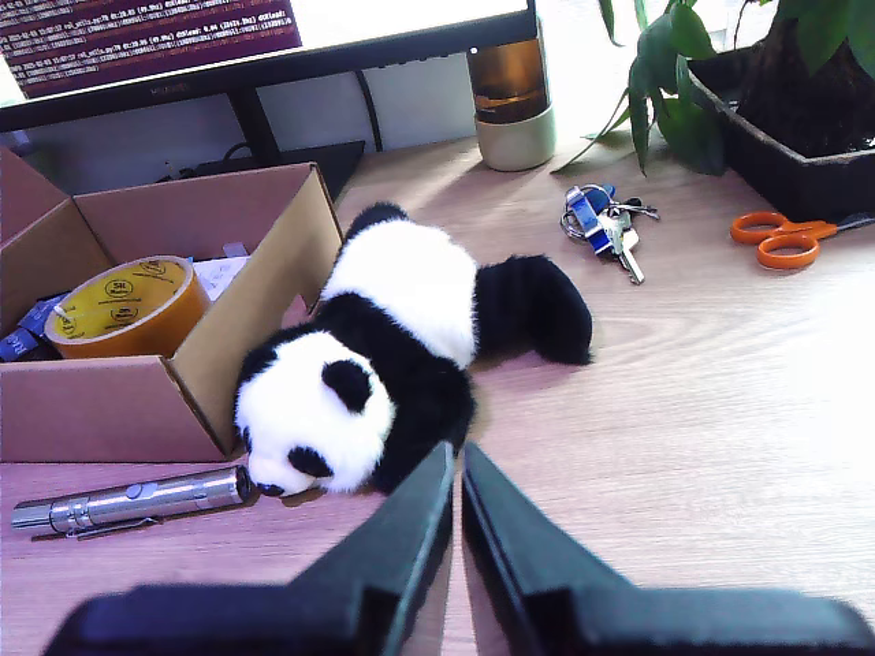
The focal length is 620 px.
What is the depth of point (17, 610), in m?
0.26
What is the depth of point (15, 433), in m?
0.32
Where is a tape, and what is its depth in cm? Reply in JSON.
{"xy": [127, 306], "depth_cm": 40.1}
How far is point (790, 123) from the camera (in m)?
0.40
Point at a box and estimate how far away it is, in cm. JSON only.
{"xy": [253, 320], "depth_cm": 33.5}
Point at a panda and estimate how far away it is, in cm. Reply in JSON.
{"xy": [391, 362], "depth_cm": 27.9}
